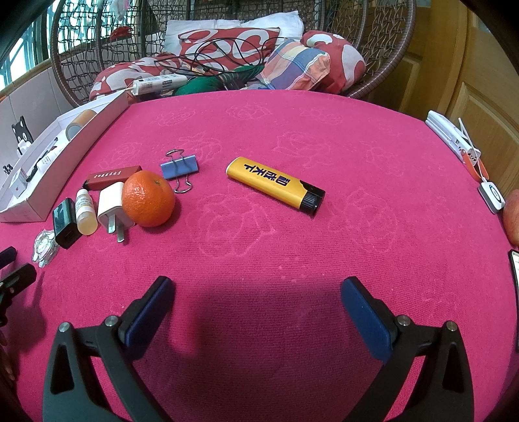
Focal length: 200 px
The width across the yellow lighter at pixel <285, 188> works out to 0.021 meters.
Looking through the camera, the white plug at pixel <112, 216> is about 0.117 meters away.
